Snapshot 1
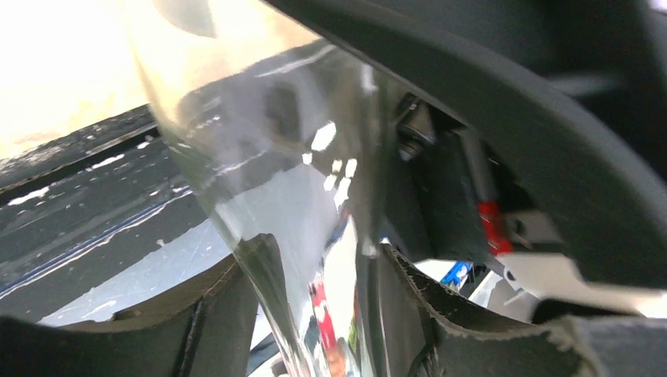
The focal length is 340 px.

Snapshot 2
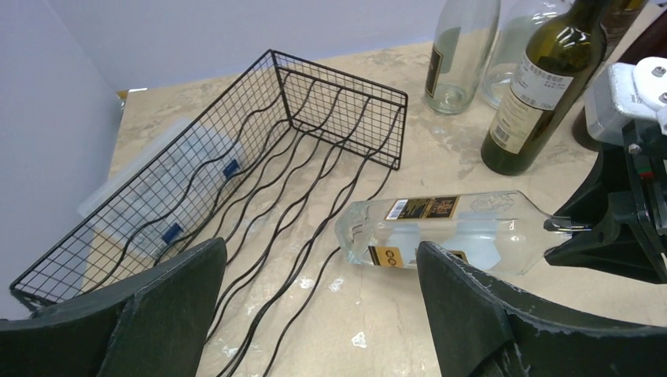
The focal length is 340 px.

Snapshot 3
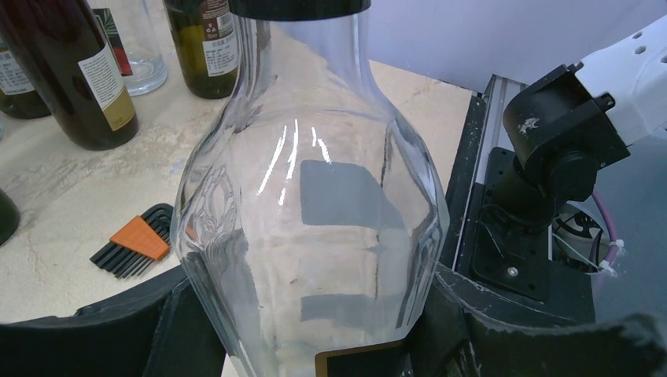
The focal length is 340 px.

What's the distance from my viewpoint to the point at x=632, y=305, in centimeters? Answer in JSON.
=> {"result_cm": 31.3}
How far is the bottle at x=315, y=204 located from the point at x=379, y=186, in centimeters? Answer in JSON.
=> {"result_cm": 1.6}
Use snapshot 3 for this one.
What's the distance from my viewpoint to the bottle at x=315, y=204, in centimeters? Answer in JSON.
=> {"result_cm": 7.3}
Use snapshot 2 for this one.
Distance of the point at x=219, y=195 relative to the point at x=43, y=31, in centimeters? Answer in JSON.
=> {"result_cm": 36.7}
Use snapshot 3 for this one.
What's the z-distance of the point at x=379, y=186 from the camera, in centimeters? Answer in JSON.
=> {"result_cm": 7.9}
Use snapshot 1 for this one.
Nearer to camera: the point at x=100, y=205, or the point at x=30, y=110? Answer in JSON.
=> {"result": "point at x=30, y=110"}
